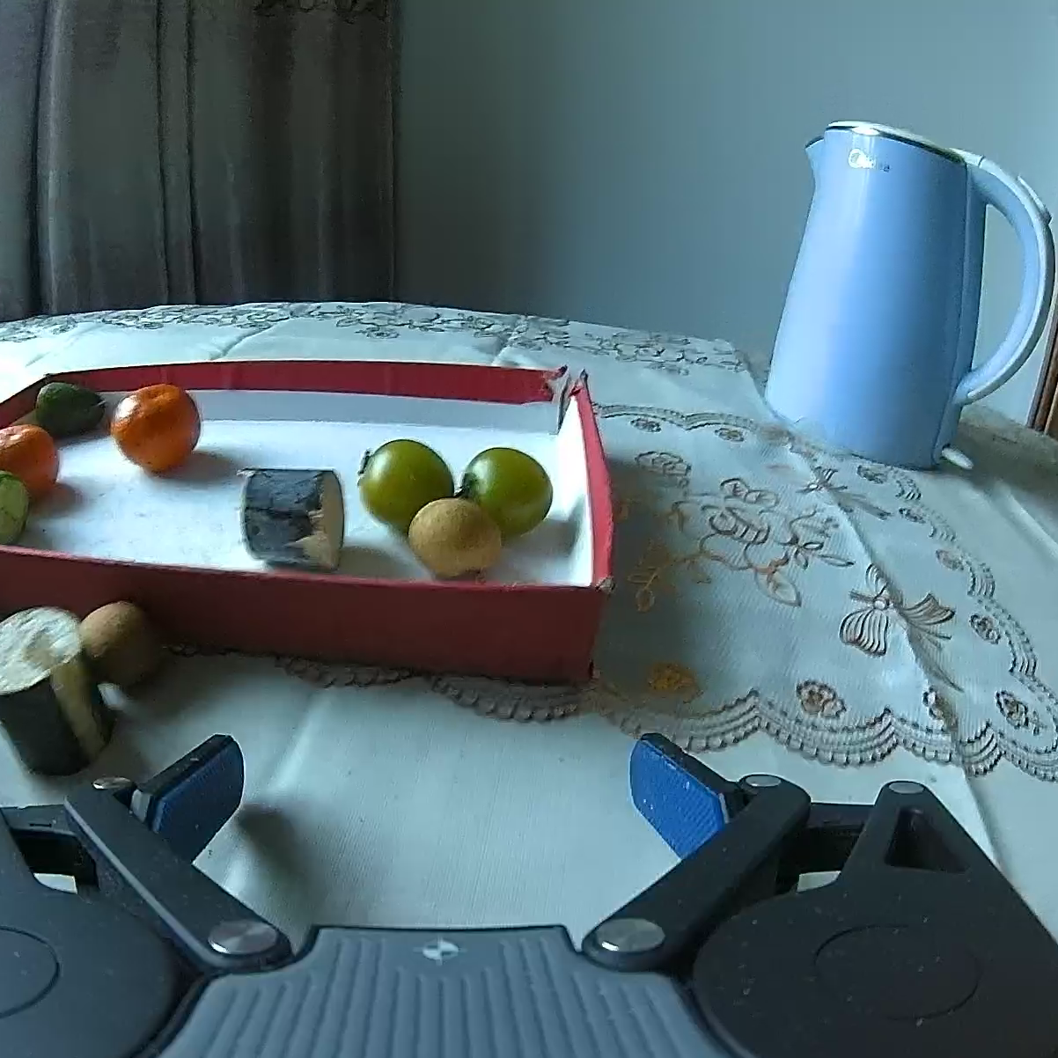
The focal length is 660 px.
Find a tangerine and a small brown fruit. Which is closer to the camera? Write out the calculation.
Tangerine: pixel (157, 419), depth ≈ 27.6 cm
Small brown fruit: pixel (455, 538), depth ≈ 21.7 cm
Comparison: 21.7 < 27.6
Answer: small brown fruit
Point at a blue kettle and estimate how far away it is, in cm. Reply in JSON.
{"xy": [871, 359], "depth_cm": 34.0}
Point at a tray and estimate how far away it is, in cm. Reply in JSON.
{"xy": [118, 530], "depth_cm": 25.2}
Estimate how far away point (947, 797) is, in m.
0.146
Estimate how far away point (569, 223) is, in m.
1.044
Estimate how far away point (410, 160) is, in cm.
112.9
